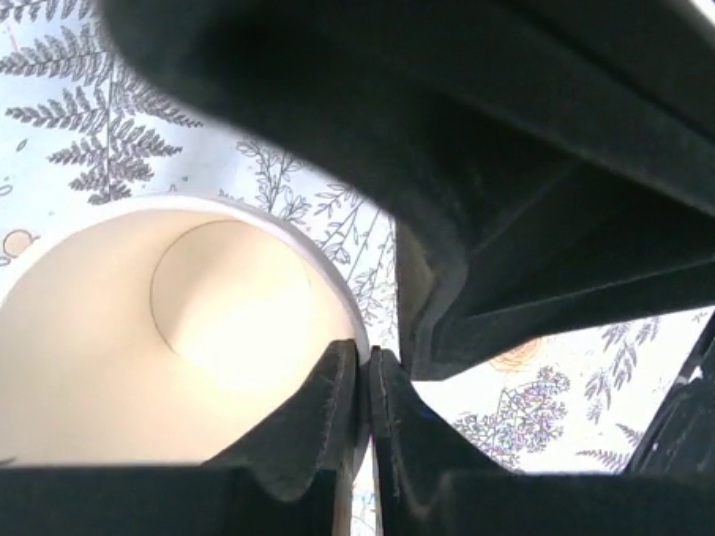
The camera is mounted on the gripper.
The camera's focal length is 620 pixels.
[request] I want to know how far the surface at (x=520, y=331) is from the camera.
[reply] Approximately 4.6 in.
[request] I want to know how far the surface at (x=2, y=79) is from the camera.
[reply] Approximately 8.9 in.
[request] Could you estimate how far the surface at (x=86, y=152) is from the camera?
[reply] Approximately 9.4 in.
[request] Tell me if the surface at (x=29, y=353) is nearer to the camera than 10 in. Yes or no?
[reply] Yes.
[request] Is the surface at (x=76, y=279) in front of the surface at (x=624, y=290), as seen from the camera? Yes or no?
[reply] No.
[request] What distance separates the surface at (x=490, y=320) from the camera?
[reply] Approximately 4.3 in.
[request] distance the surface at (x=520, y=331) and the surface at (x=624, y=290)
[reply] Approximately 0.8 in.
